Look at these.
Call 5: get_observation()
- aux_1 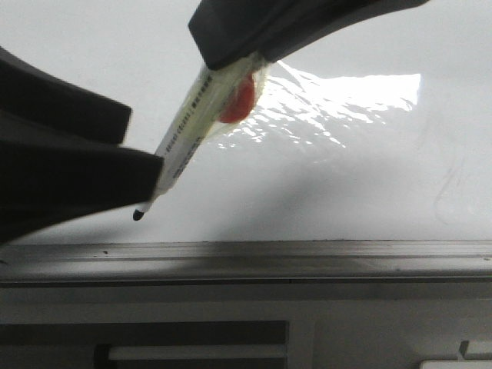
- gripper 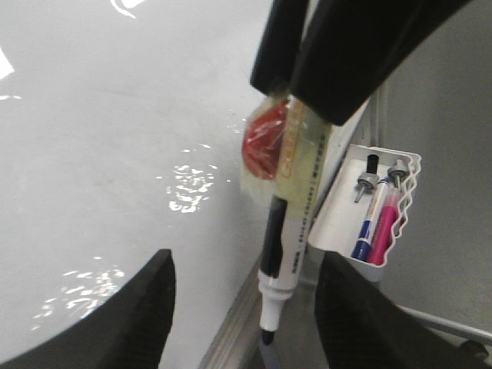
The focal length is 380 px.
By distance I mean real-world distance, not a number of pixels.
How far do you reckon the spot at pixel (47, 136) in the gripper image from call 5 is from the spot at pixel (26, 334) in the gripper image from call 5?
About 0.091 meters.
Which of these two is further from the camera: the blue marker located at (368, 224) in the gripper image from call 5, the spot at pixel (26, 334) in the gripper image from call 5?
Looks like the blue marker located at (368, 224) in the gripper image from call 5.
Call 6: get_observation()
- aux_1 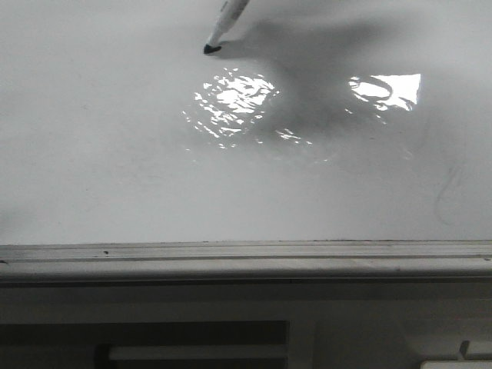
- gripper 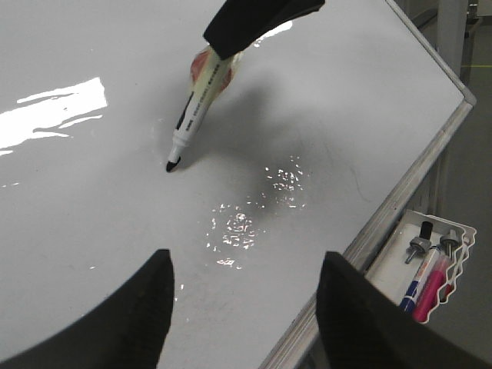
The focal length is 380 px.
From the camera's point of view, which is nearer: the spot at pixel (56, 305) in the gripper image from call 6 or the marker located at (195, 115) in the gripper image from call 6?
The spot at pixel (56, 305) in the gripper image from call 6 is nearer.
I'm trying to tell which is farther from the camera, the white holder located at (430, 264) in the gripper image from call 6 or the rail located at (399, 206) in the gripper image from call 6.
The white holder is farther.
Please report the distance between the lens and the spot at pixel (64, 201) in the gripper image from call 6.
Close to 0.227 meters.
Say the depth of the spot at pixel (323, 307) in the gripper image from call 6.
Approximately 0.107 meters.
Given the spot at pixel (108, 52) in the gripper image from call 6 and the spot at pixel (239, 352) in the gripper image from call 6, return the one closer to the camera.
The spot at pixel (239, 352) in the gripper image from call 6 is closer.
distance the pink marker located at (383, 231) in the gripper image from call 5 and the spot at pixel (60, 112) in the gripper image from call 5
Around 0.361 meters.
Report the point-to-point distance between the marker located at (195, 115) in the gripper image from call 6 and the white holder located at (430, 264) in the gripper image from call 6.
Somewhere around 0.415 meters.
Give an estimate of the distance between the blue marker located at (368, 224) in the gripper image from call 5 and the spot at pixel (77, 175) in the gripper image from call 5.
It comes to 0.349 meters.
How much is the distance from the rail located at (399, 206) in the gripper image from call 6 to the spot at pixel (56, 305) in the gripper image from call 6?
About 0.314 meters apart.
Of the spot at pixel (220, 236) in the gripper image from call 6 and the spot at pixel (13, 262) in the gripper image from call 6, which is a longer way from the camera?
The spot at pixel (220, 236) in the gripper image from call 6, by depth.
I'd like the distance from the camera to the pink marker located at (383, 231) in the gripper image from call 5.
That's 0.435 meters.
